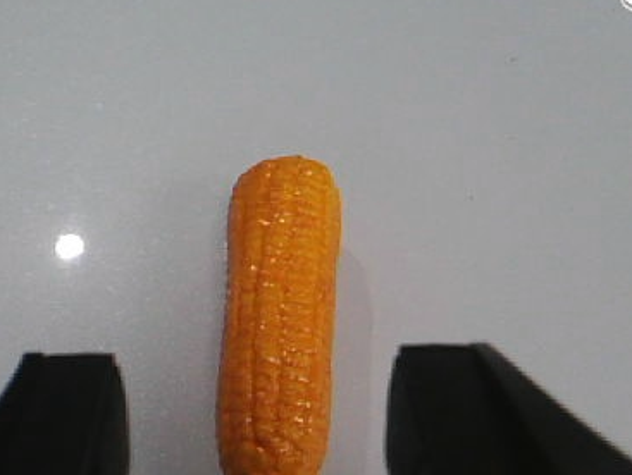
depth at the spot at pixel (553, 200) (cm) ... 37.2
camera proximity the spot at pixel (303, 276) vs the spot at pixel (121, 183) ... spot at pixel (303, 276)
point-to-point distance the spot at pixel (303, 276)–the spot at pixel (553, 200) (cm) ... 13.1
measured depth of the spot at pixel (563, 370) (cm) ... 33.2
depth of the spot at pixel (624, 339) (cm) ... 34.0
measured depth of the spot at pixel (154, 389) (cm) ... 32.1
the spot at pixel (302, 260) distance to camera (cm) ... 30.2
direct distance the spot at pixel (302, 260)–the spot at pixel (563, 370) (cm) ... 10.9
